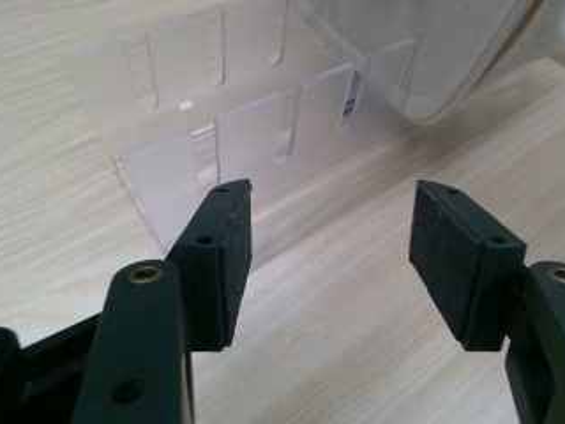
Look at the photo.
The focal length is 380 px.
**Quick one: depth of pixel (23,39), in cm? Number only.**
28.0

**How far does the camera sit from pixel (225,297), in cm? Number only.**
8.2

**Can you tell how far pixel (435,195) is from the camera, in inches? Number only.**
3.8

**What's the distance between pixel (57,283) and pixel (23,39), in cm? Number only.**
20.0

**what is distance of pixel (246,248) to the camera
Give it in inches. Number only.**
4.1

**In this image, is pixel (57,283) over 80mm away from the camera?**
Yes.

